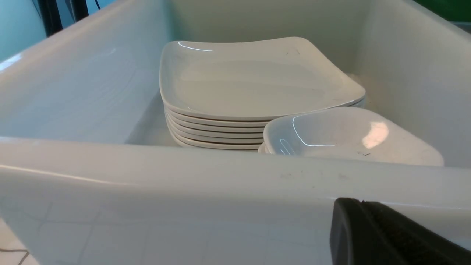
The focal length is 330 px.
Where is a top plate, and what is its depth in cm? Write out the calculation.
Pixel: (264, 80)
Endpoints: (160, 83), (347, 76)
Apparent size = sqrt((347 - 160)^2 + (83 - 76)^2) = 187 px
Physical size: about 24.4 cm
Distance = focal length * physical size / apparent size = 330 * 24.4 / 187 = 43.1 cm
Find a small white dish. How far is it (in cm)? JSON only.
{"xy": [346, 133], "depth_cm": 31.3}
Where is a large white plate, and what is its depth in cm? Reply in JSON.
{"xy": [223, 141], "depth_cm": 35.5}
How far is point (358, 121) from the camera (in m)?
0.314
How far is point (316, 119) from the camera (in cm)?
31.8
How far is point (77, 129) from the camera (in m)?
0.321
